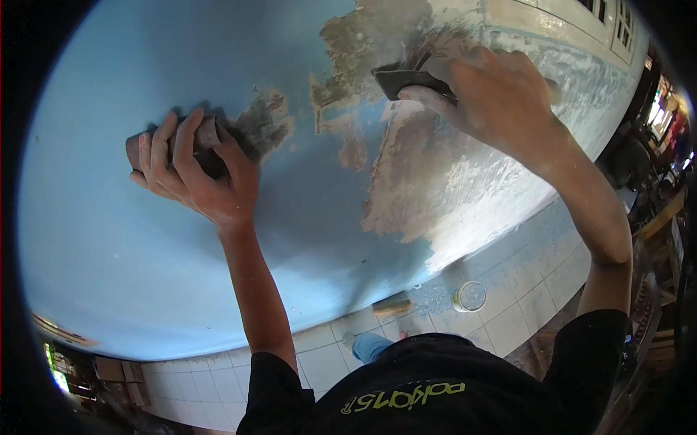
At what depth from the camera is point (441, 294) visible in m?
1.29

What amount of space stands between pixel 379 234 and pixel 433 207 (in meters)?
0.14

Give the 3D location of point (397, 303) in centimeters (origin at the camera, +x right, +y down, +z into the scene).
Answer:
(22.7, 50.1, 130.5)

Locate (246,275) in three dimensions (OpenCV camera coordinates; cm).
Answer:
(-14.0, 6.5, 24.5)

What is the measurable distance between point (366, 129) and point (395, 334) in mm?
1312

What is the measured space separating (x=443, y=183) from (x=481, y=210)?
33.3 centimetres

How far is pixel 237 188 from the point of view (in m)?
0.18

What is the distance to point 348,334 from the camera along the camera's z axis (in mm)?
1264

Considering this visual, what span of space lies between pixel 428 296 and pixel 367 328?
43.2 cm

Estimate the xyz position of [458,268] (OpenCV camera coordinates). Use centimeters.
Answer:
(65.1, 30.6, 137.2)

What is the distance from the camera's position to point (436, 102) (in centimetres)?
16.8

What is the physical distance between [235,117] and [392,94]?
154 mm

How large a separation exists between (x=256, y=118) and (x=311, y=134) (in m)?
0.06

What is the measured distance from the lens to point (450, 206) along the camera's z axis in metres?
0.52

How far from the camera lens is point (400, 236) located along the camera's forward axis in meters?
0.55

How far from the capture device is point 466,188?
1.531ft

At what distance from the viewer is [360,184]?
31.7 cm

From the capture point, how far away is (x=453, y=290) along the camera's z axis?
128.6 cm
